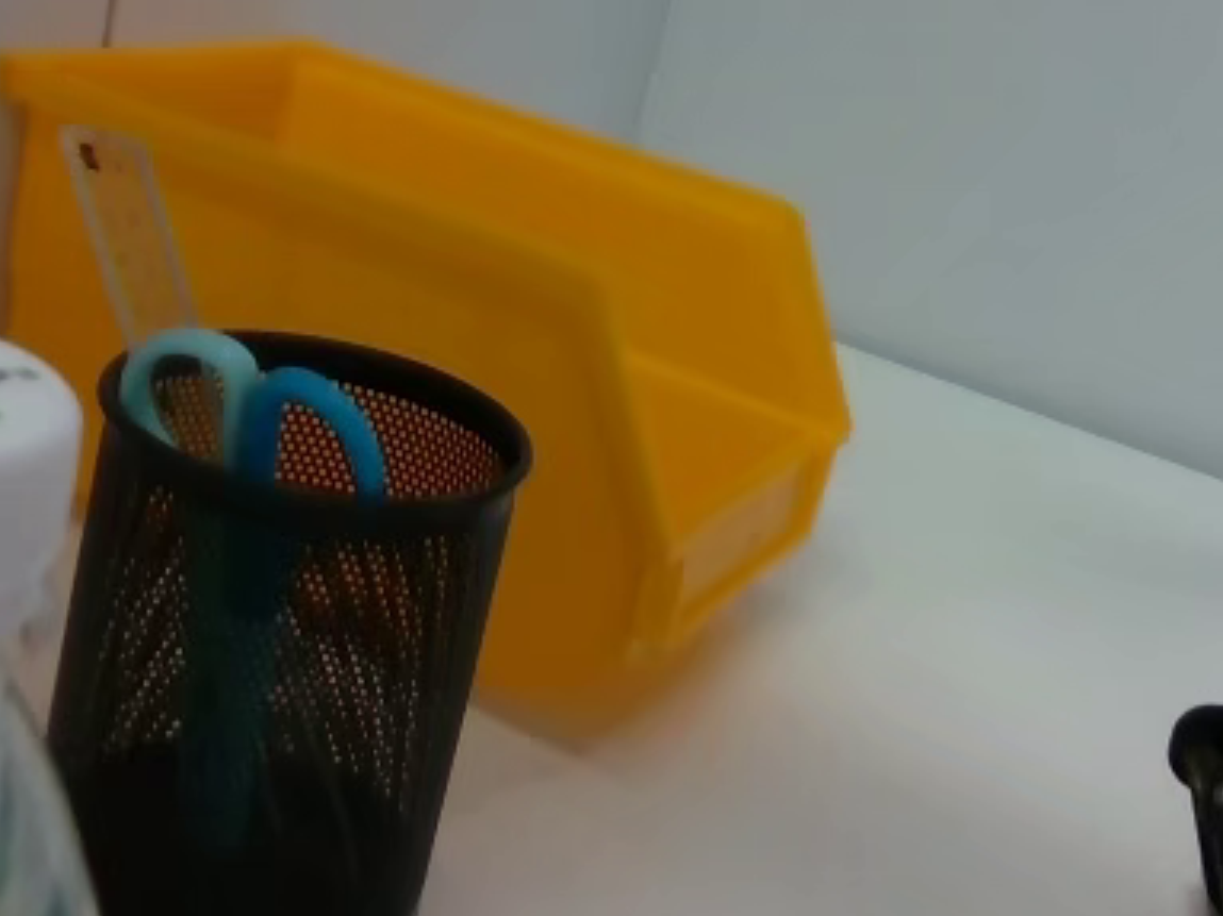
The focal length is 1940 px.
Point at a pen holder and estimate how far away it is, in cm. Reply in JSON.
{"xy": [276, 636], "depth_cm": 34.6}
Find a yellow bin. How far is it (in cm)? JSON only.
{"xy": [432, 215], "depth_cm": 47.0}
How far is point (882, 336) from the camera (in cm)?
91.1
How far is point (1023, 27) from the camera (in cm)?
86.2
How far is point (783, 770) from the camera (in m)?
0.502
